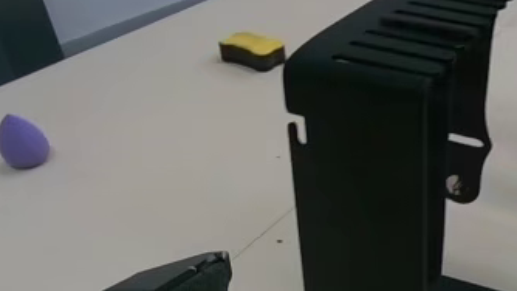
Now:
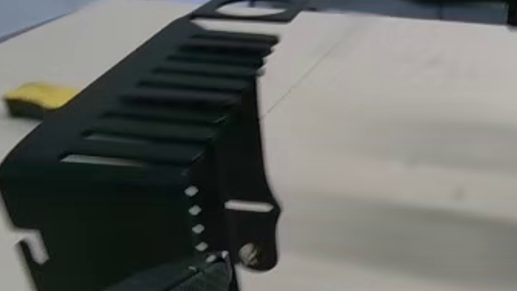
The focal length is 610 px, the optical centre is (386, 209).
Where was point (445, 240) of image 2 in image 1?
out of view
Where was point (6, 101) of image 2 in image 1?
[221, 46]
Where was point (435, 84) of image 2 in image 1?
out of view
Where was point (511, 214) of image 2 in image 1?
out of view
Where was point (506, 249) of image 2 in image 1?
out of view
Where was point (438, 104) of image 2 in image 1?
out of view
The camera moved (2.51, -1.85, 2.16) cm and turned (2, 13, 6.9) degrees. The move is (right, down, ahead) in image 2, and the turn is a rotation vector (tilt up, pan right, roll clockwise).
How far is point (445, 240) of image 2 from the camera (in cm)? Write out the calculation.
In image 1: out of view, so can't triangulate
Depth by eye ≈ 39.1 cm
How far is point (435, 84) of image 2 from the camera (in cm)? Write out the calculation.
In image 1: out of view, so can't triangulate
Depth by eye ≈ 59.4 cm
